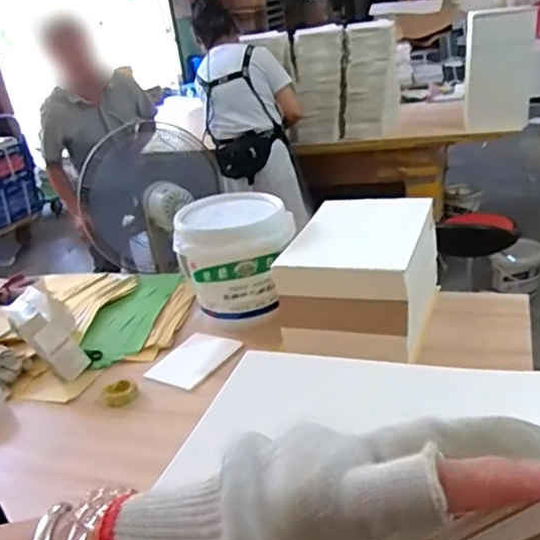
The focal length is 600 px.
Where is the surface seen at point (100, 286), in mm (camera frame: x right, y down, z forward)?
(-455, 49, 1653)

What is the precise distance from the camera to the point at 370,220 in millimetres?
1296

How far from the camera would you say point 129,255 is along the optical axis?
276.8cm

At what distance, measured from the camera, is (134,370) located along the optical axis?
4.228 feet

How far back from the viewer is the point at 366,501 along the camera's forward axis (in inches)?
7.29

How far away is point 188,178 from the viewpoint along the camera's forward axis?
1.989 metres

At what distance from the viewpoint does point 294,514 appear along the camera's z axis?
0.195 meters

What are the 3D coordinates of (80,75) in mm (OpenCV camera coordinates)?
(-779, -800, 2611)

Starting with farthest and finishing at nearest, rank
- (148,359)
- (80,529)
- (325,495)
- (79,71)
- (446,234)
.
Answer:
(79,71) → (446,234) → (148,359) → (80,529) → (325,495)

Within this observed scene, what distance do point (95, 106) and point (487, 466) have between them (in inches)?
112.19

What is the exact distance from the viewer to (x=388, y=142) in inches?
111.14

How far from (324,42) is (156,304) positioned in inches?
69.93

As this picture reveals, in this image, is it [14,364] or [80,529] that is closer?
[80,529]

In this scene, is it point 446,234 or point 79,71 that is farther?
point 79,71

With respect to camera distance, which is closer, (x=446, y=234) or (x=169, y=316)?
(x=169, y=316)

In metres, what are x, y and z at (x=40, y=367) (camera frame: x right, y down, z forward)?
(-0.509, 0.220, 1.359)

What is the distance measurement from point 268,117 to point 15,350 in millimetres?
1624

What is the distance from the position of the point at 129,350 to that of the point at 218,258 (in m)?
0.289

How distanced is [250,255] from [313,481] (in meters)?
1.169

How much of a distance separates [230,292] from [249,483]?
1137 millimetres

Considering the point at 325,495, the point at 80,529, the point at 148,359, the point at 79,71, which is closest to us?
the point at 325,495

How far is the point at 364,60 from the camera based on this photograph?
2776mm

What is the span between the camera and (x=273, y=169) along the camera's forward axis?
2671 mm
